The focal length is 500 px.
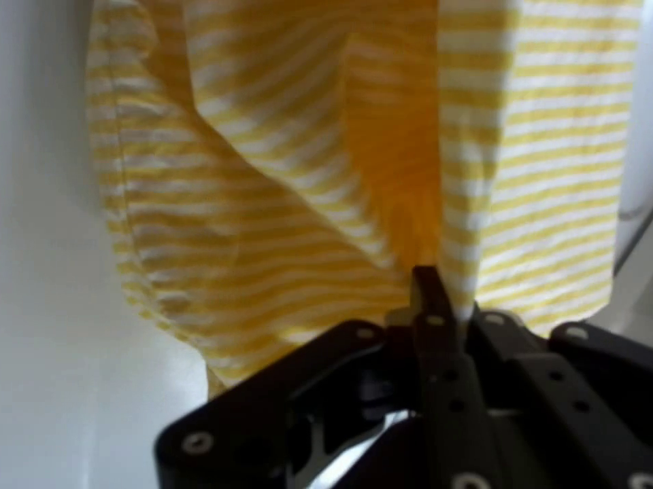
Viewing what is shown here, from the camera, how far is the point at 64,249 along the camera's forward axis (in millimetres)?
201

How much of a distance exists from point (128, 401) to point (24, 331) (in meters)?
0.060

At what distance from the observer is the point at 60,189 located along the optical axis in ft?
0.625

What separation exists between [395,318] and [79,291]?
0.466 ft

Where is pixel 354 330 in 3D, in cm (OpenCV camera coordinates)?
(0.7, 2.1, 11.9)

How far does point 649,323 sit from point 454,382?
25.7 cm

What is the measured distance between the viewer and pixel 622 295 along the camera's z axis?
297 mm

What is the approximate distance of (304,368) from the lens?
106 millimetres

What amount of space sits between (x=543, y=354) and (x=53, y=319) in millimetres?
194

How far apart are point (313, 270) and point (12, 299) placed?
0.129 metres

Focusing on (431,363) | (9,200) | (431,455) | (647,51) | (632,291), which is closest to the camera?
(431,455)

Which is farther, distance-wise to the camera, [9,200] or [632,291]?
[632,291]

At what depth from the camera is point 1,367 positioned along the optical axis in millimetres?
215

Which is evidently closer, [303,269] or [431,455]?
[431,455]

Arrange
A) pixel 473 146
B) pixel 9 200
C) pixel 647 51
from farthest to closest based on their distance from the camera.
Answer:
pixel 647 51 > pixel 9 200 > pixel 473 146

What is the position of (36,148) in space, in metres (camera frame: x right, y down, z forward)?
(-0.103, -0.034, 0.182)

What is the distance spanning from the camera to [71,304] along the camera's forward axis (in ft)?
0.697

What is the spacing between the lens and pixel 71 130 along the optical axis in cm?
18.2

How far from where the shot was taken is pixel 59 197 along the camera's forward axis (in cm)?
19.2

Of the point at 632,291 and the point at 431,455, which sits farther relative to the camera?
the point at 632,291

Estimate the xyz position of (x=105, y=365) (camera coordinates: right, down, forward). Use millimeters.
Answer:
(-101, 55, 231)

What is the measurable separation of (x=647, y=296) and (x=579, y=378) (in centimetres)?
24.0

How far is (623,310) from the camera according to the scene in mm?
297
